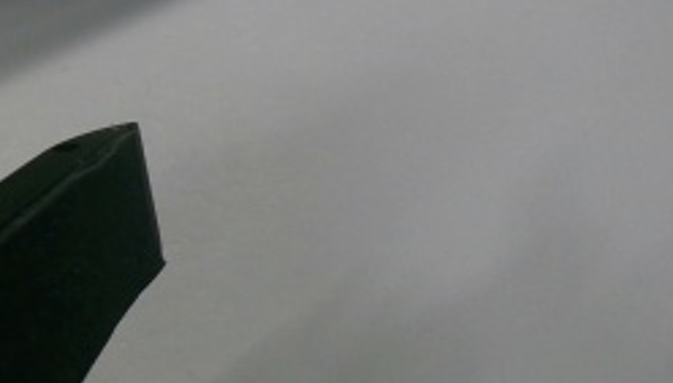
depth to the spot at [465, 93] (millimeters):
167
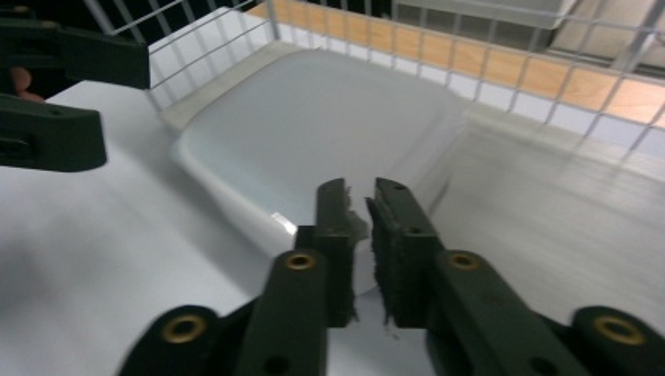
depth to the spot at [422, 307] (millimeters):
79
